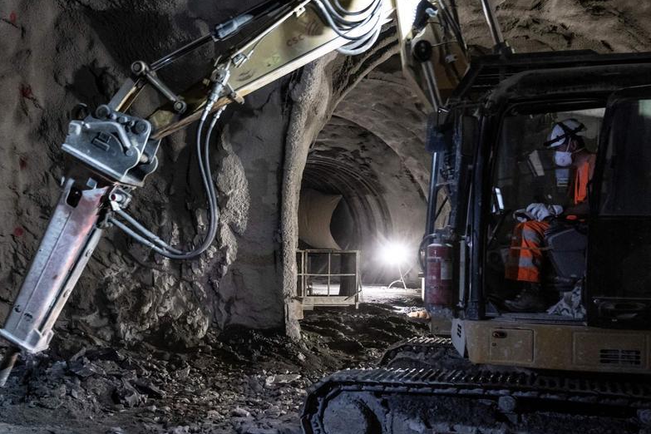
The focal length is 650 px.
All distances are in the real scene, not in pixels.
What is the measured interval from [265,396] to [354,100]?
7917mm

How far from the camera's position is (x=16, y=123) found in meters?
6.55

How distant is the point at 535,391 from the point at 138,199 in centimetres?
499

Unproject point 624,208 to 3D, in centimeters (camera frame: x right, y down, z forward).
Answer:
(164, -4, 380)

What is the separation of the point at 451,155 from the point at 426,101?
45.1 inches

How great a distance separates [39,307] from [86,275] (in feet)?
8.65

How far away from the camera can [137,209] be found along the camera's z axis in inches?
288

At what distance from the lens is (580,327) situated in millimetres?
3904

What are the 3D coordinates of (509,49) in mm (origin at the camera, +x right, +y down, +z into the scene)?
(1340, -1226, 5069)

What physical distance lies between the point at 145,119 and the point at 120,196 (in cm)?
58

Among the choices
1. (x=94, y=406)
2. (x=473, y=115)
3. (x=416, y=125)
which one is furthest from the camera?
(x=416, y=125)

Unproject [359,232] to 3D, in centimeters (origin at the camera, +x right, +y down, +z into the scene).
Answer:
(91, 43, 1792)

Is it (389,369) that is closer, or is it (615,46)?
(389,369)

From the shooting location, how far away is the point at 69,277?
14.7ft

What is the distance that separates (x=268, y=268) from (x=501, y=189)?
3.17 meters

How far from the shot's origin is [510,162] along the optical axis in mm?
5757

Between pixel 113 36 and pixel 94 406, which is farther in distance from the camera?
pixel 113 36

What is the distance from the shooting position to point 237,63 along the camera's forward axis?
4756mm

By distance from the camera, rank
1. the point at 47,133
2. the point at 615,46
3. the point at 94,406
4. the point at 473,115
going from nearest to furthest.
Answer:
the point at 473,115, the point at 94,406, the point at 47,133, the point at 615,46

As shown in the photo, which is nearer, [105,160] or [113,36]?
[105,160]

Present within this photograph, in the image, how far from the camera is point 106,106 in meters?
4.39

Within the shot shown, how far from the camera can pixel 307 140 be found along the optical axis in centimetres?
846

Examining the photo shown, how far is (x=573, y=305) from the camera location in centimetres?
404
